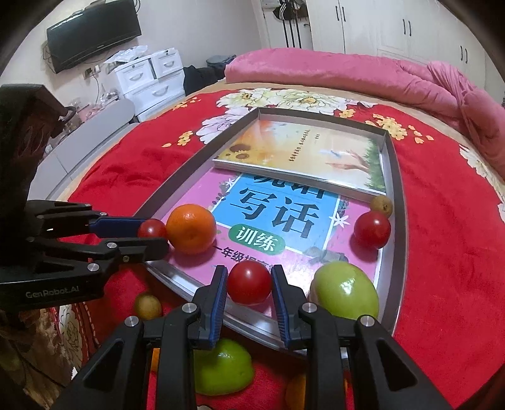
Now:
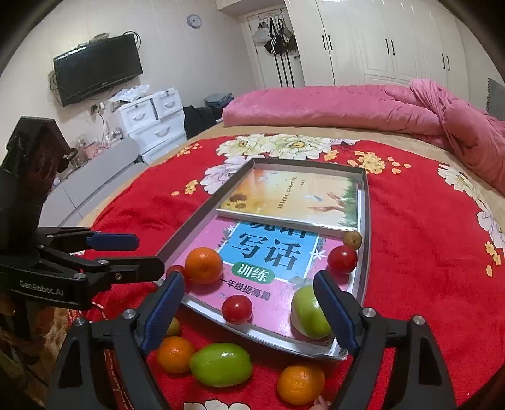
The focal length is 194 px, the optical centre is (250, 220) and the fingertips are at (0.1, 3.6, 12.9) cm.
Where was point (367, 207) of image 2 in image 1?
[395, 171]
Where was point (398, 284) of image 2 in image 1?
[429, 269]
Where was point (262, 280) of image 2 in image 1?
[269, 250]
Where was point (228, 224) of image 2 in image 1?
[226, 177]
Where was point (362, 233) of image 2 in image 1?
[391, 200]
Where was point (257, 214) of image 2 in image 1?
[263, 166]
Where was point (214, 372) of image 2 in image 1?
[204, 379]
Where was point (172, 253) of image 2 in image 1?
[155, 213]
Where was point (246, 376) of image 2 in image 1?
[245, 384]
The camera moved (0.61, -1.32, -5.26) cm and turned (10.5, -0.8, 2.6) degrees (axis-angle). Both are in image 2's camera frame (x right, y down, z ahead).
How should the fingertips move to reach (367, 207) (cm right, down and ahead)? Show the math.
Match in image 1: (395, 171)
Lens distortion: too large to triangulate
Estimated depth ≈ 22.6 cm
Right of the camera ≈ 15.6 cm
Down from the camera ≈ -1.9 cm
From the fingertips = (right, down, depth) - fingertips = (15.6, -1.9, 22.6) - (0.1, 3.6, 12.9) = (15.5, -5.5, 9.7) cm
Would the fingertips close on that exact spot? no
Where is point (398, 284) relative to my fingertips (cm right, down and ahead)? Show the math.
Match in image 1: (429, 269)
Lens distortion: too large to triangulate
Estimated depth ≈ 15.3 cm
Right of the camera ≈ 15.7 cm
Down from the camera ≈ 6.7 cm
From the fingertips = (right, down, depth) - fingertips = (15.7, 6.7, 15.3) - (0.1, 3.6, 12.9) = (15.6, 3.1, 2.4) cm
Would the fingertips close on that exact spot? no
